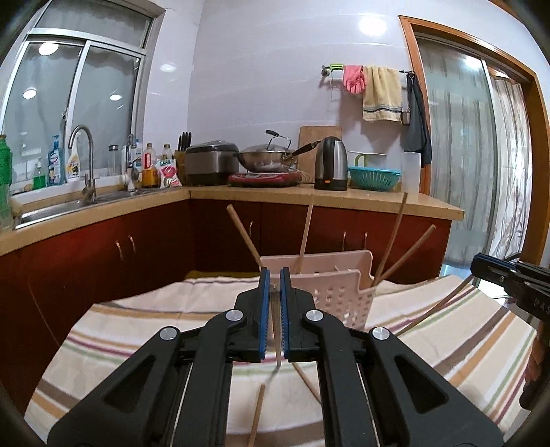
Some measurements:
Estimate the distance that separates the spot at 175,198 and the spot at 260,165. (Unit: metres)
I get 0.420 metres.
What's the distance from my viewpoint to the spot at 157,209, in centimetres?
Approximately 74.2 centimetres.
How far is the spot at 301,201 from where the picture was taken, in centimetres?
Depth: 73.1 centimetres.
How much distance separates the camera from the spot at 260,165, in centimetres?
Close to 97.5 centimetres.
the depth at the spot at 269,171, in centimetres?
I'd say 98.7 centimetres.
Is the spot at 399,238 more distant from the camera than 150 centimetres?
No
